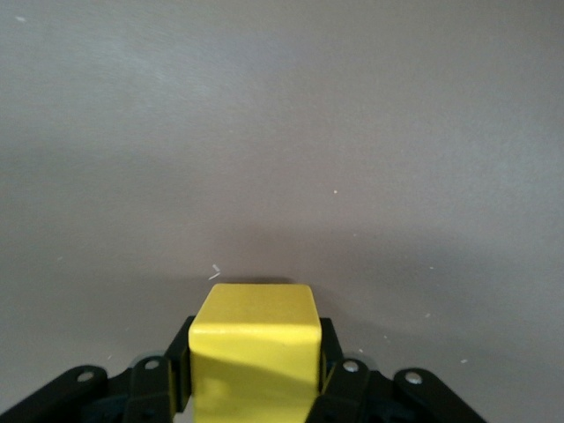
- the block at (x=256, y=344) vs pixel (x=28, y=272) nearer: the block at (x=256, y=344)
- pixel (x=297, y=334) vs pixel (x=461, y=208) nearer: pixel (x=297, y=334)
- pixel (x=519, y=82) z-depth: 17.1 centimeters
